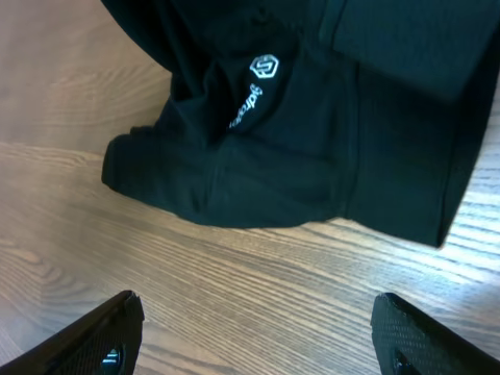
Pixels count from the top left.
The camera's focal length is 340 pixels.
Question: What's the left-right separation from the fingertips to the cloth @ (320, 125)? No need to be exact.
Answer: Maybe 5 cm right.

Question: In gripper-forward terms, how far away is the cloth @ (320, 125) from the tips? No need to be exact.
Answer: The cloth @ (320, 125): 19 cm.

